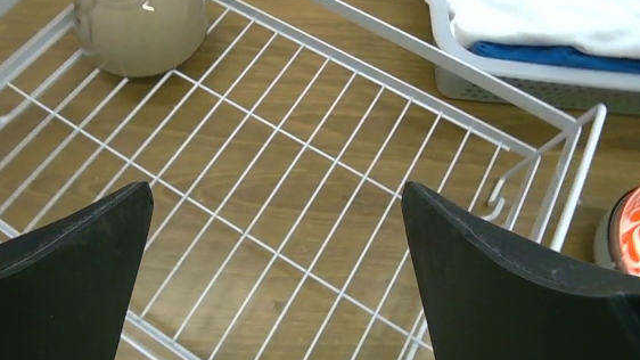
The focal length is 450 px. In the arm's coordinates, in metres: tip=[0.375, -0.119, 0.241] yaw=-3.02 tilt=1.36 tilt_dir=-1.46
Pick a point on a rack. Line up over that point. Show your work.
Rack: pixel (275, 292)
Where the gripper would land: (265, 296)
Offset right in the picture ≈ 0.006 m
Offset up in the picture ≈ 0.003 m
Picture right, in the arm's axes = (cos(yaw), sin(yaw)) = (cos(-3.02), sin(-3.02)) = (-0.993, -0.121)
Picture up, in the arm's axes = (-sin(yaw), cos(yaw)) = (0.121, -0.993)
Move = offset right × picture right + offset up × picture up = 0.006 × (-0.993, -0.121) + 0.003 × (0.121, -0.993) = (-0.006, -0.004) m
Goal = tip + move = (0.375, -0.119) + (-0.006, -0.004) = (0.369, -0.123) m
Length of the move = √((-0.006)² + (-0.004)²) = 0.007 m
Lined up already (within 0.02 m)? 0.007 < 0.02, so yes
